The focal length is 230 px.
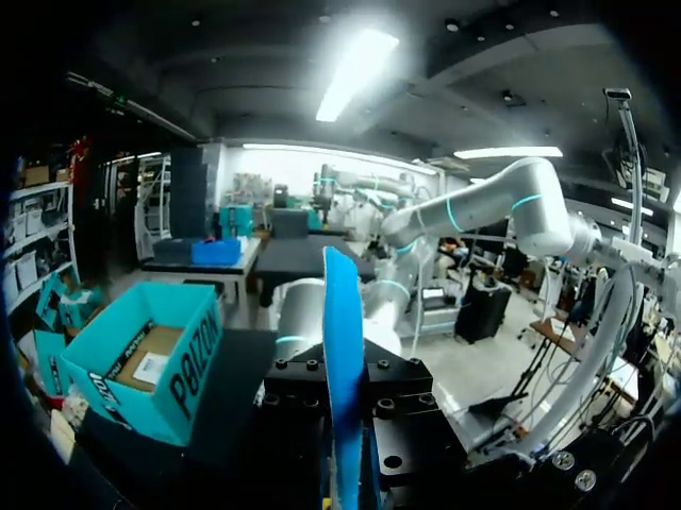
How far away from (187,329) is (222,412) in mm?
186

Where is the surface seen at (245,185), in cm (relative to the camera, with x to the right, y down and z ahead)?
(-245.9, -185.5, 486.9)

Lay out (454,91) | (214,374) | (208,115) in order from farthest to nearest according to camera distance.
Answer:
(208,115), (454,91), (214,374)

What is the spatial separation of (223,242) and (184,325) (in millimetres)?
865

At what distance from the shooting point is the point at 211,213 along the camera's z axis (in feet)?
5.349

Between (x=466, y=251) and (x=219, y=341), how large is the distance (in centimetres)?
222.0

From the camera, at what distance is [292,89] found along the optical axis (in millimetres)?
2914

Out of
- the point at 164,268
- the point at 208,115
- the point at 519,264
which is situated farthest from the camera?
the point at 208,115

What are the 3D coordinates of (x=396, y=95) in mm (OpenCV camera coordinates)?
(761, -2536, 2675)

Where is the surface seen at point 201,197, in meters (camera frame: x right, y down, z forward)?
(-1.113, -0.496, 1.422)

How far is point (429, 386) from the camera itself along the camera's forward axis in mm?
74

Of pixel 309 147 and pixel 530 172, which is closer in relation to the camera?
pixel 530 172

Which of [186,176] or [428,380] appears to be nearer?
[428,380]

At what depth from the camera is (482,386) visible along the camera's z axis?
4.250 feet

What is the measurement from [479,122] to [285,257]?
12.550ft

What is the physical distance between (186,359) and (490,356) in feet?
7.322

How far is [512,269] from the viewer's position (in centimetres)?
327.6

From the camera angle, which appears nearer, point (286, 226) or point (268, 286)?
point (268, 286)

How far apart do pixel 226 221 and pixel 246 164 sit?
383.4cm

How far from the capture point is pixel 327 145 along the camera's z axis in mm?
4810

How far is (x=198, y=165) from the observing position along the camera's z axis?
1.338m

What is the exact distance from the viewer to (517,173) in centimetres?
30.2

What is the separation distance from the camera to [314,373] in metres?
0.079
